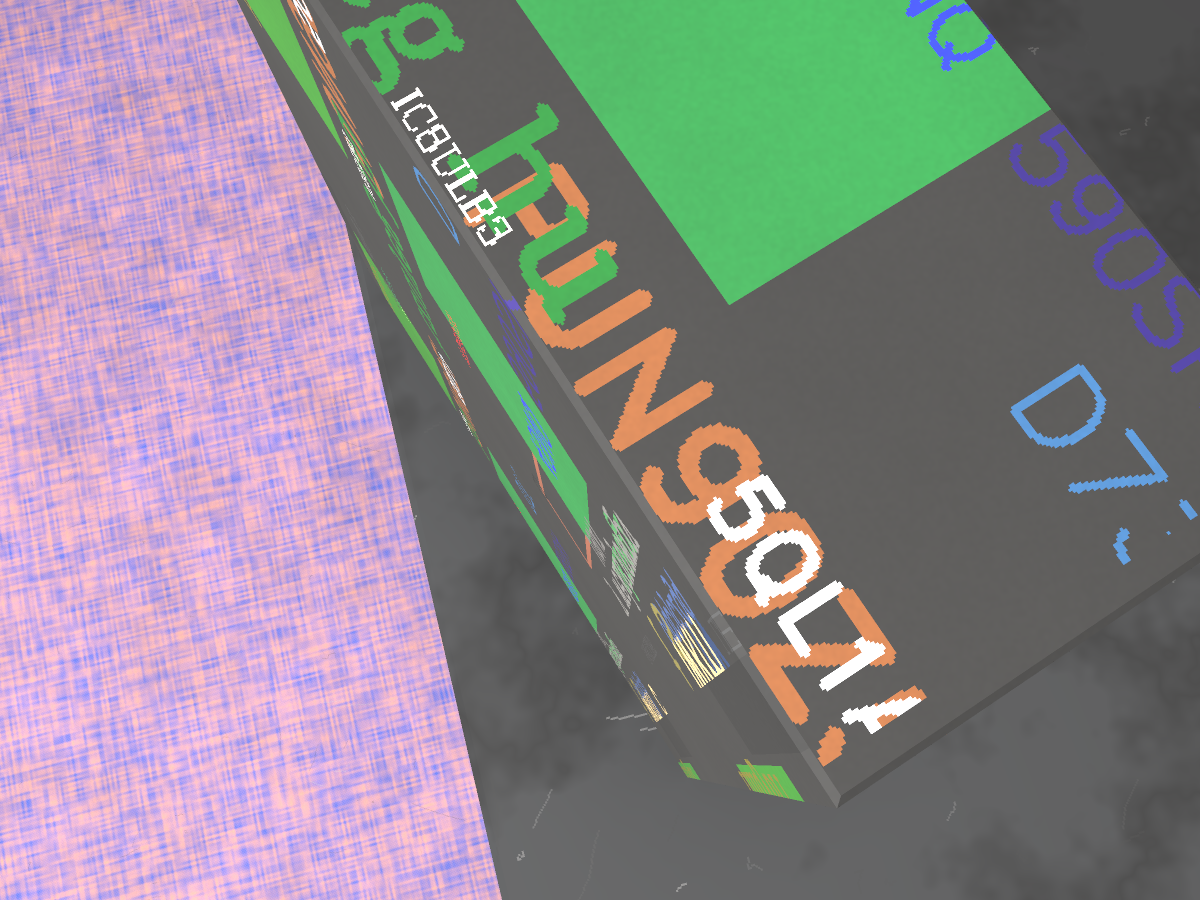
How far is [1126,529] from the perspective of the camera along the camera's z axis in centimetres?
11.5

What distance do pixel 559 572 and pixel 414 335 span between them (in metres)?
0.070

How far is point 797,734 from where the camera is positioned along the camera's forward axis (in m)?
0.111

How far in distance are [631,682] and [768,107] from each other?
7.84 inches

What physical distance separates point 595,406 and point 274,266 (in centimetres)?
94.2

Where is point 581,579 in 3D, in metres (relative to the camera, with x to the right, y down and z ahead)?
(-0.004, 0.026, 0.255)

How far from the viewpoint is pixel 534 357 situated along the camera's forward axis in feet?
0.410

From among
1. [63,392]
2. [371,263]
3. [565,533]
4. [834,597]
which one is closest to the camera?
[834,597]

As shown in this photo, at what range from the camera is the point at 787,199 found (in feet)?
0.403

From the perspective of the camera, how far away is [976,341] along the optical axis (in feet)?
0.391

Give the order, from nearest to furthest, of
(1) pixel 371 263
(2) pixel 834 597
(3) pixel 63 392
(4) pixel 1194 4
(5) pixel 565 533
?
(2) pixel 834 597 < (5) pixel 565 533 < (1) pixel 371 263 < (4) pixel 1194 4 < (3) pixel 63 392

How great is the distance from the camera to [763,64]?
0.126 metres

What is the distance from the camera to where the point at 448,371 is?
270 mm

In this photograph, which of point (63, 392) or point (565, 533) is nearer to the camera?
point (565, 533)

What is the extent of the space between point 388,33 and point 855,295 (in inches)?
2.12

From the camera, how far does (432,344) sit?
0.878ft

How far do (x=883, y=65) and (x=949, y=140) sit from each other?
0.010 m

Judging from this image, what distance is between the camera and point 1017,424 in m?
0.117

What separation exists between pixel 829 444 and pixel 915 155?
0.031 metres

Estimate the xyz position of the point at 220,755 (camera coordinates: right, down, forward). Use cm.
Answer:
(-27.7, 22.3, 92.0)

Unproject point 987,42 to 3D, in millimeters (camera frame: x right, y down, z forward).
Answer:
(39, -41, 127)

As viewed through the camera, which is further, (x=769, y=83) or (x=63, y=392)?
(x=63, y=392)

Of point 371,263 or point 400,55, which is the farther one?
point 371,263
